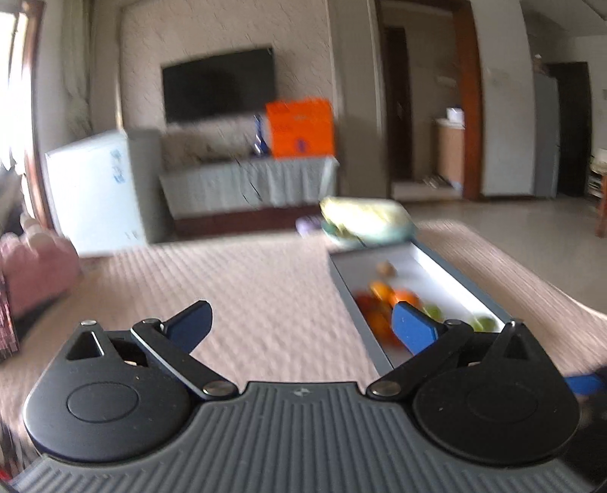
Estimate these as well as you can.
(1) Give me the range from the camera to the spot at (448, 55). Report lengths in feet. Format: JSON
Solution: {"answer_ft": 9.3}
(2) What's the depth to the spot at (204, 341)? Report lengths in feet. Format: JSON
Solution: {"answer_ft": 1.1}
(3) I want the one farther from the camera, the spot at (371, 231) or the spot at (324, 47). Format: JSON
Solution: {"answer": "spot at (324, 47)"}
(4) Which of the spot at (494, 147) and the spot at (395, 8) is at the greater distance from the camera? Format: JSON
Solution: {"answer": "spot at (395, 8)"}
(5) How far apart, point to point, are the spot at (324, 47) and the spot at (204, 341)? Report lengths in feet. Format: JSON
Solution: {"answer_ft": 7.5}
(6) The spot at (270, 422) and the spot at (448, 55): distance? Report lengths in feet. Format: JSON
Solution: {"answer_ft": 13.8}
